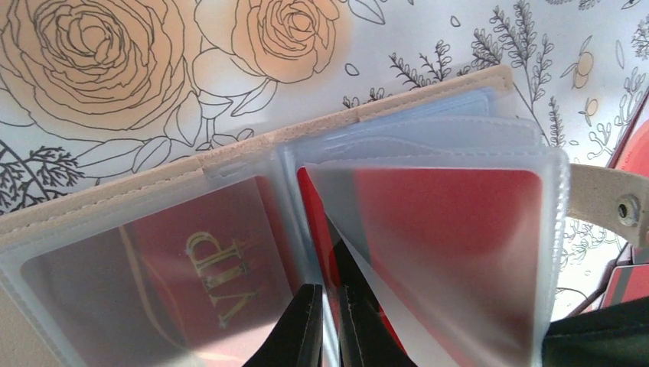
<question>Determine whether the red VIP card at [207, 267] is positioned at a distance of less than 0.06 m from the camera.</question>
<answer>No</answer>
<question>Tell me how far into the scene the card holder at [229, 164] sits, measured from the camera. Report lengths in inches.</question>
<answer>Approximately 3.2 in.</answer>
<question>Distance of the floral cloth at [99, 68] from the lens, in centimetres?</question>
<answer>It's about 6.9 cm away.</answer>
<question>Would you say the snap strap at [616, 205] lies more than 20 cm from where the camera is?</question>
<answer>No</answer>
